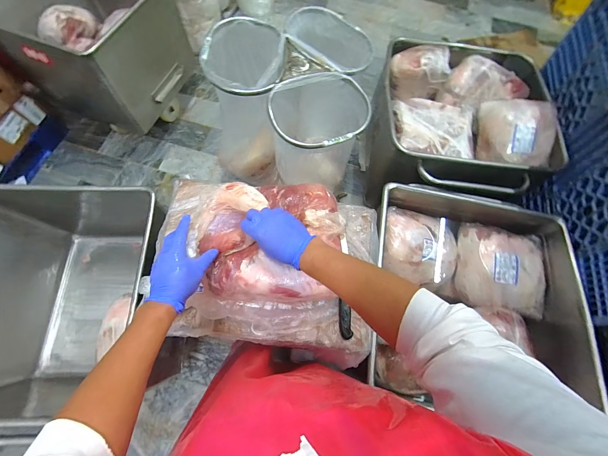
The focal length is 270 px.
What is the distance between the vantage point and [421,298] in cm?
34.2

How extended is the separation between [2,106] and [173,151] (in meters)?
0.72

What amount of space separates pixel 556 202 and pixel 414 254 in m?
0.60

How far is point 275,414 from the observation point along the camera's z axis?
0.26 m

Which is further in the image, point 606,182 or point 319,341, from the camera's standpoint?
point 606,182

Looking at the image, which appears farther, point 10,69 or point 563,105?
point 10,69

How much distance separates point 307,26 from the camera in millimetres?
1027

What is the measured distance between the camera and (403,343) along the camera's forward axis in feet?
1.14

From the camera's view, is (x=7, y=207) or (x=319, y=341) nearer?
(x=319, y=341)

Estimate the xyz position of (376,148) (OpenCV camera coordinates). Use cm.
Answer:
(32.3, -35.8, 119.3)

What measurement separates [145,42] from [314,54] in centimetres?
79.8

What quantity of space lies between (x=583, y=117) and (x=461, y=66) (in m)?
0.46

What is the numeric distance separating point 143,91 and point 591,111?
1.80m

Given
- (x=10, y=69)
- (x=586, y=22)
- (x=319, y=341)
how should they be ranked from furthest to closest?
(x=10, y=69), (x=586, y=22), (x=319, y=341)

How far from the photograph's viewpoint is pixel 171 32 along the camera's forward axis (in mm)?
1284

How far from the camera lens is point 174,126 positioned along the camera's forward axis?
165.4 cm

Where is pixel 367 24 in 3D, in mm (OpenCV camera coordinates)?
(506, -1606, 2103)

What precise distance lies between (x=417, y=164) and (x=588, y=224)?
1.820 ft

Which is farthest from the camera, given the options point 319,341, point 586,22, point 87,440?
point 586,22

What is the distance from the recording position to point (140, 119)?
1371 millimetres

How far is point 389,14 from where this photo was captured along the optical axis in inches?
77.98

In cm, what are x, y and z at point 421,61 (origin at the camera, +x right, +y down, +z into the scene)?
(46.5, -65.6, 104.9)

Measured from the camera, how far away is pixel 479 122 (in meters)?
1.05
